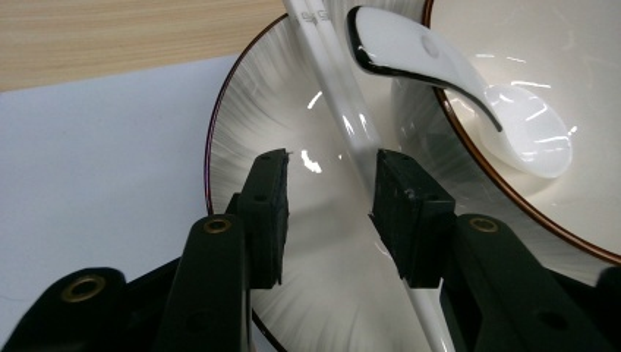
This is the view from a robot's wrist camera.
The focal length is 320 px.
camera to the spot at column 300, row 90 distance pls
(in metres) 0.15 m
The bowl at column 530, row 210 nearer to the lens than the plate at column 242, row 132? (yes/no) yes
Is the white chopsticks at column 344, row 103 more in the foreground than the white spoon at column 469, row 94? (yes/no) no
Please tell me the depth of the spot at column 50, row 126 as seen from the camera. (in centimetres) 14 cm
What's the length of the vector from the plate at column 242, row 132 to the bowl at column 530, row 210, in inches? 4 in
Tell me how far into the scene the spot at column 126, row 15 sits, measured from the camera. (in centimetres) 18 cm
